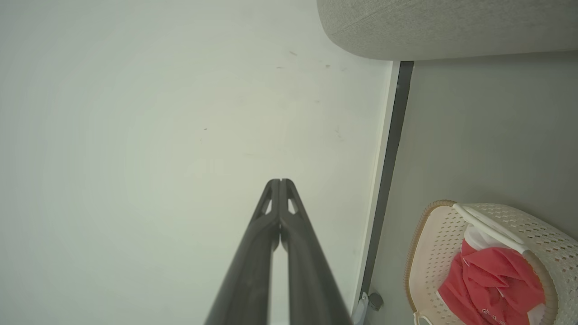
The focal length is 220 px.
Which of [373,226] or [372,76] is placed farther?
[373,226]

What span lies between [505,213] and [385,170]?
0.390m

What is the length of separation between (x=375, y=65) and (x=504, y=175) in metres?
0.396

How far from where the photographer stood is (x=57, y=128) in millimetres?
559

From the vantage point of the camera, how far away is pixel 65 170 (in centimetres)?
60.9

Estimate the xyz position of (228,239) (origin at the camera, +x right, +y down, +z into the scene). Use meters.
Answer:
(-0.221, 0.216, 0.791)

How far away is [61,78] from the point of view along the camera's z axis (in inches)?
20.21

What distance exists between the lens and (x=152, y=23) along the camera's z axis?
49.9 cm

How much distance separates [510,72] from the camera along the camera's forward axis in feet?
1.271

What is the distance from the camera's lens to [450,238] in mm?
466

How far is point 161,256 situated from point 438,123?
96.3 cm

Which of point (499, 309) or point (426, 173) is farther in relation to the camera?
point (426, 173)

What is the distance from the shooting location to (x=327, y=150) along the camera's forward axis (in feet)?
2.269

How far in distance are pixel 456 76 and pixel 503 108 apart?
136mm

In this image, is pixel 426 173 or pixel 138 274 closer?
pixel 426 173

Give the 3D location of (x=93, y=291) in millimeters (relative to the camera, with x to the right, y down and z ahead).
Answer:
(-756, 434, 813)

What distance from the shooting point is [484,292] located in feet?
1.349

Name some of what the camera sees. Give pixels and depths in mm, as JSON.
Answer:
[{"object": "laundry basket", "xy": [433, 244], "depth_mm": 480}]
